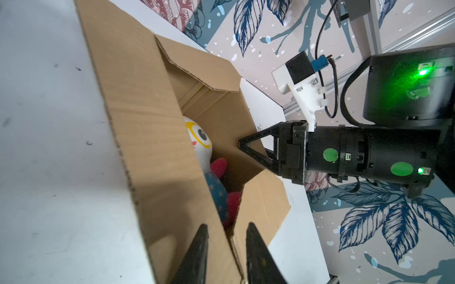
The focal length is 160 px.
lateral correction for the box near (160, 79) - Left
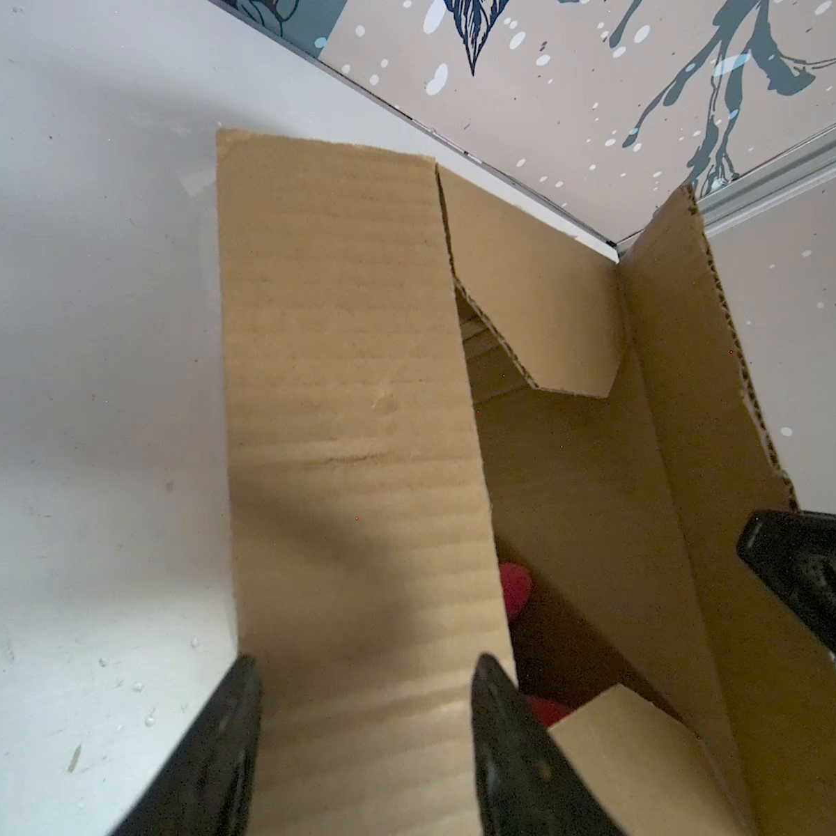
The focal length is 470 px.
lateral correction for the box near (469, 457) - Right
